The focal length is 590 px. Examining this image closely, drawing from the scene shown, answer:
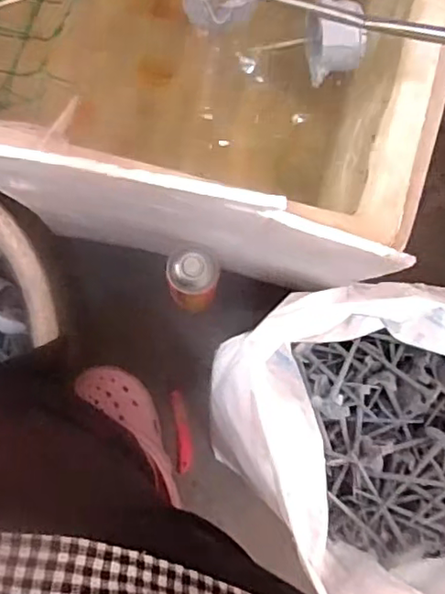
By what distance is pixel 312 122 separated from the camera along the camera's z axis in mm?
862

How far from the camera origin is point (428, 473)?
2.192 ft

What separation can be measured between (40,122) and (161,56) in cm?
26.3

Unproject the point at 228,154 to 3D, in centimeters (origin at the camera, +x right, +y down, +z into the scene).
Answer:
(0.8, -21.4, 86.5)

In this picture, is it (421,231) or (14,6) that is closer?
(14,6)

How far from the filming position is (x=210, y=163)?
860mm

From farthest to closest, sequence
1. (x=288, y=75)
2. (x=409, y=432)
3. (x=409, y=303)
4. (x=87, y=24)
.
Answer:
(x=288, y=75) > (x=87, y=24) > (x=409, y=432) > (x=409, y=303)

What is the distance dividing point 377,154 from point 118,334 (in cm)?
45.3

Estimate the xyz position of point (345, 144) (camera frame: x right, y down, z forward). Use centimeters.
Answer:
(16.8, -21.2, 81.1)

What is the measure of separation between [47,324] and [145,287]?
19.5 centimetres

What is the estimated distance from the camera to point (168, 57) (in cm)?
88.5

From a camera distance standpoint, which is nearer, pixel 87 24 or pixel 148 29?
pixel 87 24

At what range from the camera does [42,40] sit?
72.0cm

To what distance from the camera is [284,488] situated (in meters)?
0.42

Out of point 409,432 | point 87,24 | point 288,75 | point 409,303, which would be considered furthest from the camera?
point 288,75

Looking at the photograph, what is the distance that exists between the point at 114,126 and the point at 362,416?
21.22 inches

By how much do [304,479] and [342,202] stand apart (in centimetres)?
42.9

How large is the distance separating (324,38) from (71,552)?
653 mm

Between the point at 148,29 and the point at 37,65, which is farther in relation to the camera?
the point at 148,29

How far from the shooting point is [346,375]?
680mm

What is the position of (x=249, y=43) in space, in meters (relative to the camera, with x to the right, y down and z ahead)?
(0.039, -0.378, 0.857)

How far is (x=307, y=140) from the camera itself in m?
0.87

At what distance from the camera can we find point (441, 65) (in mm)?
710
